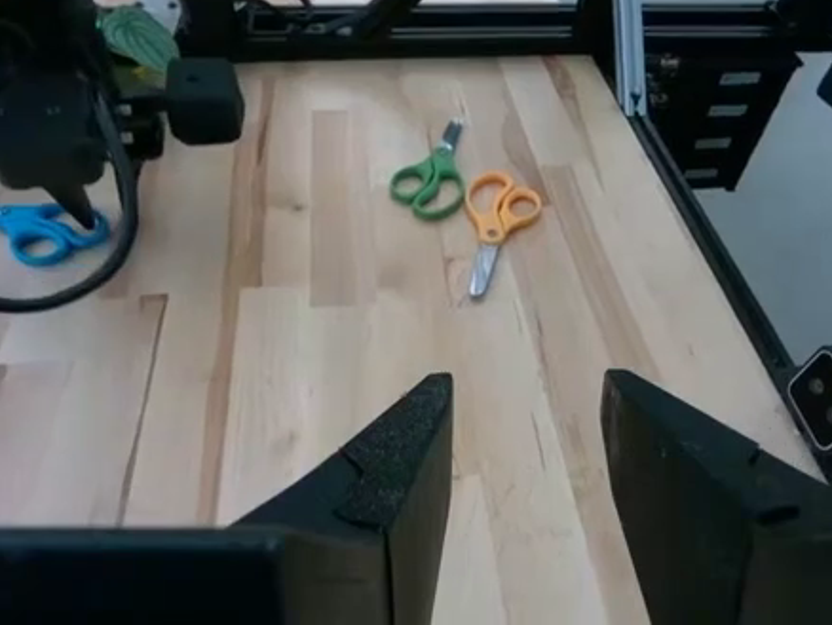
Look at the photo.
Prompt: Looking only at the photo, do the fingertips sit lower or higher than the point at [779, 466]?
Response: higher

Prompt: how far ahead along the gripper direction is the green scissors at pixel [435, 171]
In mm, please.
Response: 375

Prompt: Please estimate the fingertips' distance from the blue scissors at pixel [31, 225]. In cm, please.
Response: 43

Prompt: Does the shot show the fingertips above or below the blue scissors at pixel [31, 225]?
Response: below

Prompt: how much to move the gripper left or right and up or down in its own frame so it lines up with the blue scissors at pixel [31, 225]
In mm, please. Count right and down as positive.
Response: -306, 44

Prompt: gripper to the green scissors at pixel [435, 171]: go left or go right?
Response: left

